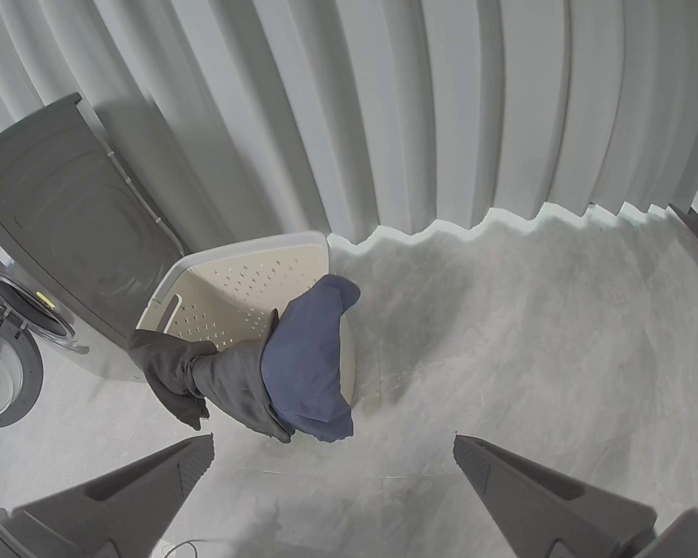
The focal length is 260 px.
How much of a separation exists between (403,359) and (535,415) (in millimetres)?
338

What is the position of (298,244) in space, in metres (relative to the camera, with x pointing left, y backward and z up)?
(0.094, -0.483, 0.065)

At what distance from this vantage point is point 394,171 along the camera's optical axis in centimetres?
76.9

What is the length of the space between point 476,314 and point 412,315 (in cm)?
17.8

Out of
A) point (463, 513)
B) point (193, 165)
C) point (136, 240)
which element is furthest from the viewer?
point (193, 165)

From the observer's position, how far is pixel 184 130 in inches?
24.45

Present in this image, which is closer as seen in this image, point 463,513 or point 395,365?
point 463,513

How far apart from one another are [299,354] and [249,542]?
523 millimetres

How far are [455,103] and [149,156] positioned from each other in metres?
0.926

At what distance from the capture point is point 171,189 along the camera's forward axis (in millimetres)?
753

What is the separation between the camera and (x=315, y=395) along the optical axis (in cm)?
29.4

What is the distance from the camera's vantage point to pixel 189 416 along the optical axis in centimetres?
38.1

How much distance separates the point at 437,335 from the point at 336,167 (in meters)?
0.545

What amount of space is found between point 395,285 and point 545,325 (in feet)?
1.460

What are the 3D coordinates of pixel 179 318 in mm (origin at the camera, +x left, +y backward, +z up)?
(376, -501, -81)

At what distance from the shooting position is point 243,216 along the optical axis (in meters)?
0.874

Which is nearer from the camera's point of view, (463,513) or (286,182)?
(463,513)

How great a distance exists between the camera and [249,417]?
337 mm

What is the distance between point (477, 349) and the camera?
604 mm

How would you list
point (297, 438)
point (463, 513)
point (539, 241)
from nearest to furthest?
point (463, 513) → point (297, 438) → point (539, 241)

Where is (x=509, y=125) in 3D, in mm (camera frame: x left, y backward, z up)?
(-490, -671, 473)

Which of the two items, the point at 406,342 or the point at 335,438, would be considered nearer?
the point at 335,438

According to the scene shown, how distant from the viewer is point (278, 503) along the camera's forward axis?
43.2 centimetres
